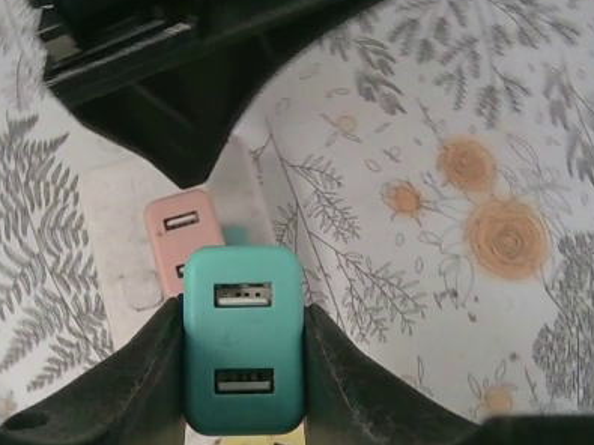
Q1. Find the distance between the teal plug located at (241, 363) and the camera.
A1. 122 millimeters from the camera.

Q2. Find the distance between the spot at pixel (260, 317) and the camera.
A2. 123 millimeters from the camera.

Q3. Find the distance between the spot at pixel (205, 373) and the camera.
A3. 120 millimeters from the camera.

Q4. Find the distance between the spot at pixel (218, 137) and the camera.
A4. 212 millimeters from the camera.

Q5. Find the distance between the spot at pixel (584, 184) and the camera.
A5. 312 millimeters from the camera.

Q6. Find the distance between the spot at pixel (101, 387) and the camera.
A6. 87 millimeters from the camera.

